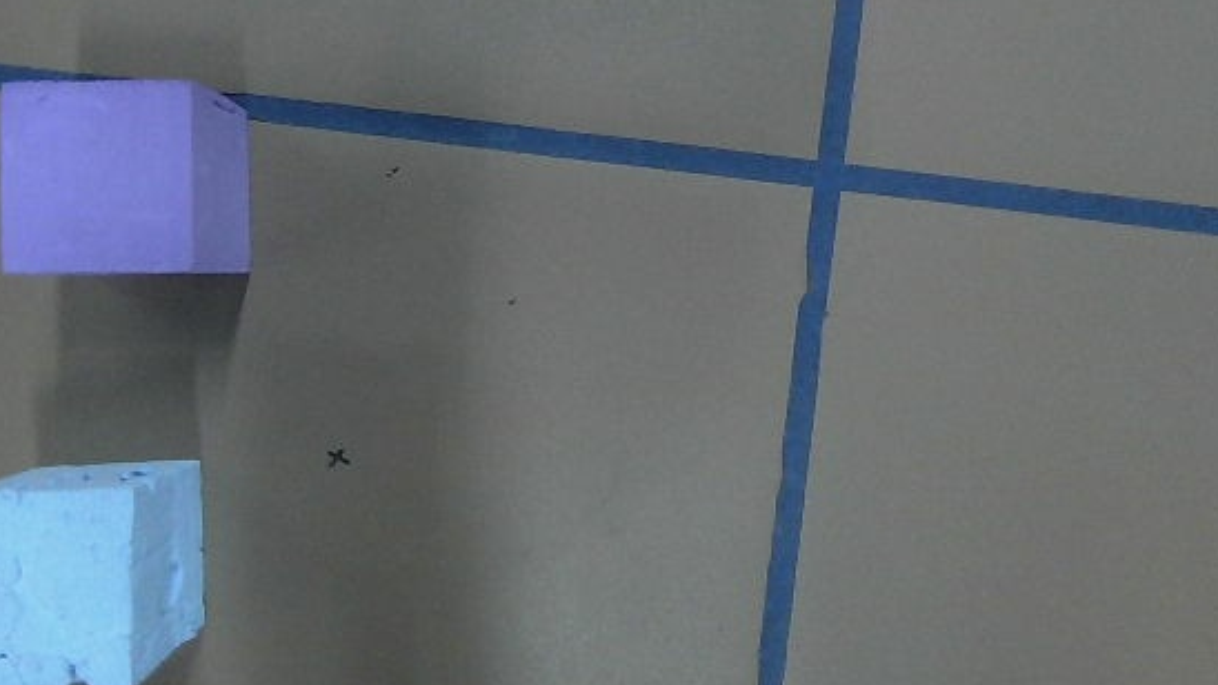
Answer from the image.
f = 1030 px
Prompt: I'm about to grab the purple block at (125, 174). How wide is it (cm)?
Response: A gripper closing on the purple block at (125, 174) needs an opening of about 7.9 centimeters.

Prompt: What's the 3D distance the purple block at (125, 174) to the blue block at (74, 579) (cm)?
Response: Measured point to point, the purple block at (125, 174) and the blue block at (74, 579) are 12.4 centimeters apart.

